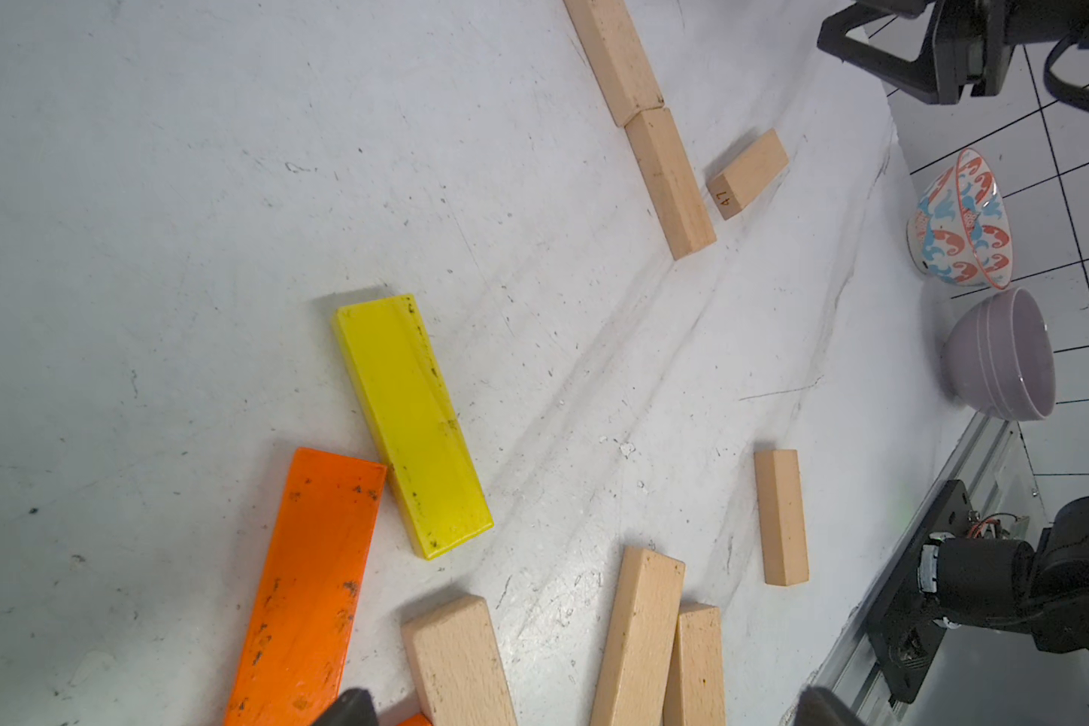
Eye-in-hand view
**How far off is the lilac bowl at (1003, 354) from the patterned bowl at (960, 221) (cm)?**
about 11.2 centimetres

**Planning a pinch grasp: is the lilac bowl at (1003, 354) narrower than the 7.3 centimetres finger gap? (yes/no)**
no

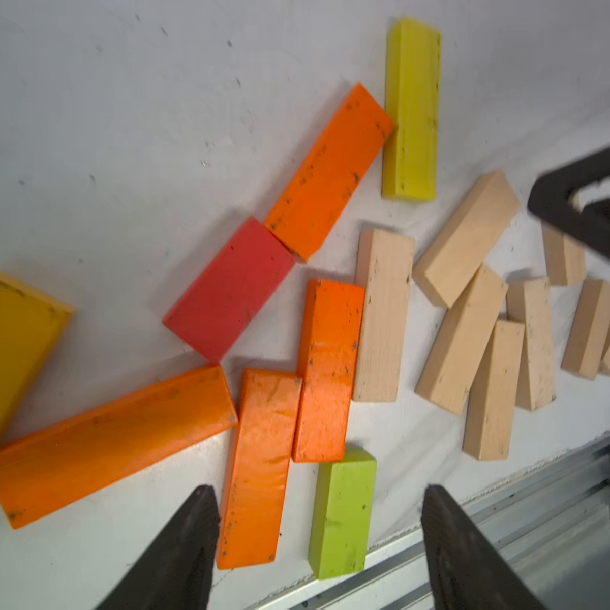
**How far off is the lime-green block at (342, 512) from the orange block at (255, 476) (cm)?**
about 5.7 centimetres

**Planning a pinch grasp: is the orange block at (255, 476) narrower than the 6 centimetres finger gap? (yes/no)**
yes

